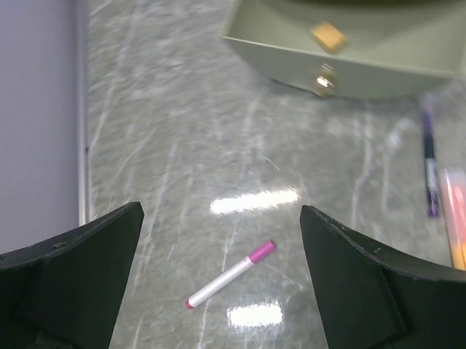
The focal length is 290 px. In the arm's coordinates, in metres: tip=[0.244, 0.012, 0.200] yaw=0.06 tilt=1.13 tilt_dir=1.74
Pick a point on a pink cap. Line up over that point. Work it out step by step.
Pink cap: at (262, 251)
Where the gripper would land: (263, 230)
Offset right in the image ~ 0.000 m
Offset up in the image ~ -0.024 m
Image right, in the arm's axes = (cos(yaw), sin(yaw)) = (cos(0.06), sin(0.06)) = (0.998, 0.060)
Image up, in the arm's axes = (-sin(yaw), cos(yaw)) = (-0.060, 0.998)
Move = offset right * image right + offset up * image up = 0.000 * (0.998, 0.060) + (-0.024) * (-0.060, 0.998) = (0.001, -0.024) m
New position = tip + move = (0.244, 0.012) + (0.001, -0.024) = (0.245, -0.012) m
Distance to move = sqrt(0.001**2 + (-0.024)**2) = 0.024 m
Lined up before the move (within 0.02 m)? 0.024 >= 0.02, so no
